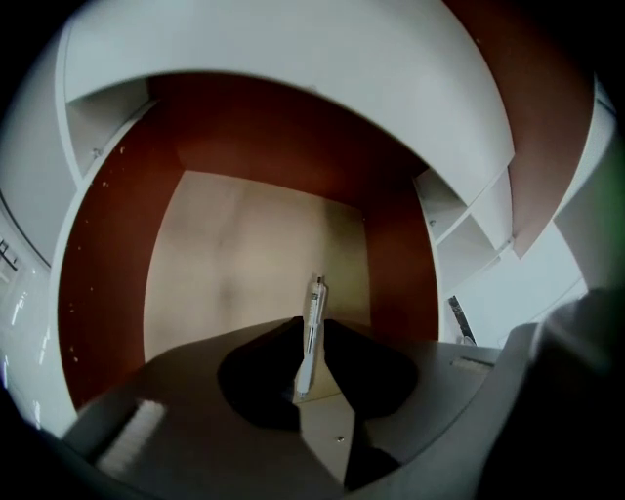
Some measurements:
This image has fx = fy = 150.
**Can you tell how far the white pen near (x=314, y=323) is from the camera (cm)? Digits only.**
15.2

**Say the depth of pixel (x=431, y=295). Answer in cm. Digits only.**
12.1

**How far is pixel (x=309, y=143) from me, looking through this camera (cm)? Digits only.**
13.7

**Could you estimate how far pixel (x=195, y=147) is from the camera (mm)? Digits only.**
126

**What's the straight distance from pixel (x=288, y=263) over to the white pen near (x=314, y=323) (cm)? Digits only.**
7.6

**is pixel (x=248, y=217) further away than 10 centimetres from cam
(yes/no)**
yes

